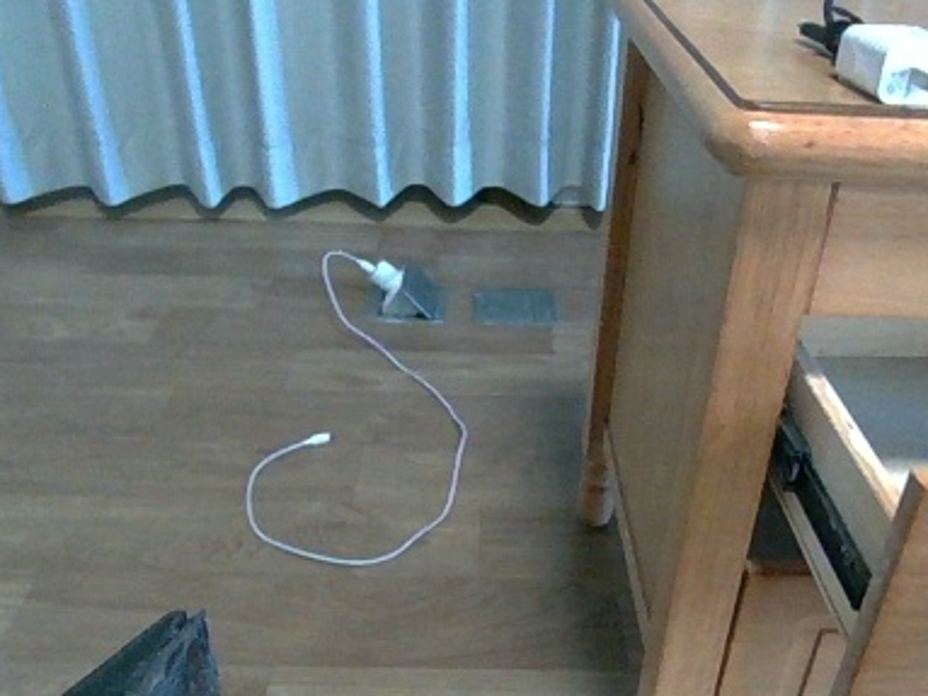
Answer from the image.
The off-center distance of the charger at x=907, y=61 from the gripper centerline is 15.0 cm right.
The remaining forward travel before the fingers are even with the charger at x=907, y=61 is 32.4 cm.
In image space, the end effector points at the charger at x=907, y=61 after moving up.
